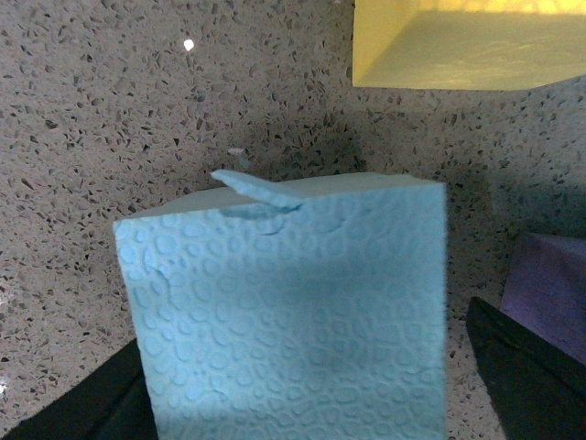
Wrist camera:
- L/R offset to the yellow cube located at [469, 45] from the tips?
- 2.4 cm to the right
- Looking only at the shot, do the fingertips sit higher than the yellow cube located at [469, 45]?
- no
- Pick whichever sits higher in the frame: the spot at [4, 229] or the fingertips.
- the spot at [4, 229]
